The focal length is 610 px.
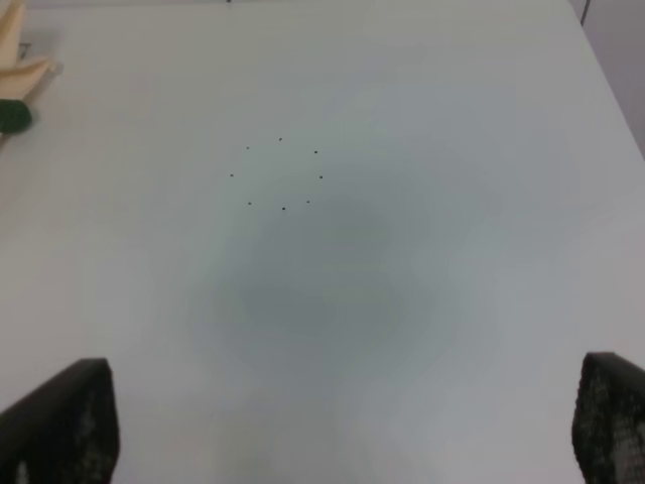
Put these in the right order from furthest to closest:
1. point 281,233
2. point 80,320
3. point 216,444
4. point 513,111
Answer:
point 513,111
point 281,233
point 80,320
point 216,444

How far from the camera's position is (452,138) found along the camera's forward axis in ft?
1.809

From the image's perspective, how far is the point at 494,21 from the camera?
26.42 inches

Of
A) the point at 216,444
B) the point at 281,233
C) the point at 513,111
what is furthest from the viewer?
the point at 513,111

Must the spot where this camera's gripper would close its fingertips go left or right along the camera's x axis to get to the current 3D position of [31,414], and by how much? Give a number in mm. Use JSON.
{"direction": "left", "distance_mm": 48}

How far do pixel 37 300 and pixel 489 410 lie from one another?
0.320 m

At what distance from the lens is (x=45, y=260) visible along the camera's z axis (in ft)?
1.529

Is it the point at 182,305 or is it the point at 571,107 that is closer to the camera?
the point at 182,305

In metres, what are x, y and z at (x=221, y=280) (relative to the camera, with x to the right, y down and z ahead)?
(-0.077, 0.028, 0.454)

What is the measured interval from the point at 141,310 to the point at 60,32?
0.381 metres

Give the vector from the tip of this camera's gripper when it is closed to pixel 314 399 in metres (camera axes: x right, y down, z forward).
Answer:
(-0.009, 0.071, 0.275)

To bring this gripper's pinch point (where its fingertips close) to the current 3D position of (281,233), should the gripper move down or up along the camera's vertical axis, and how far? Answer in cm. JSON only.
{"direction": "up", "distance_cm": 3.7}

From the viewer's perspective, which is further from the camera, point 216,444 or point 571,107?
point 571,107

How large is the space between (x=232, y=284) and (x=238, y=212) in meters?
0.072

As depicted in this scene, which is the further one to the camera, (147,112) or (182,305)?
(147,112)

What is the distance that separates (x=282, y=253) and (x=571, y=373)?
0.218m

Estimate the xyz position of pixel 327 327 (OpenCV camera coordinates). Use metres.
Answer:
(0.002, 0.059, 0.429)

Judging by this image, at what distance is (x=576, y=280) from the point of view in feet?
1.484

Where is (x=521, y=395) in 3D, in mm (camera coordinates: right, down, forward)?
(126, 98, 396)

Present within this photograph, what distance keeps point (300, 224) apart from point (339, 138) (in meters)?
0.107

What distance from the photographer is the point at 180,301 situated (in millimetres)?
442

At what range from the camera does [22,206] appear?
0.501m

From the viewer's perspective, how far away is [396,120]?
568 mm

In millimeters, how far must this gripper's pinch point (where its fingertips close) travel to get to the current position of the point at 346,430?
276

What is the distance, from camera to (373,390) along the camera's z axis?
1.308ft

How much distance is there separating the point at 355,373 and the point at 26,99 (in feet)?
1.372

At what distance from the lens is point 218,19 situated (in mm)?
676
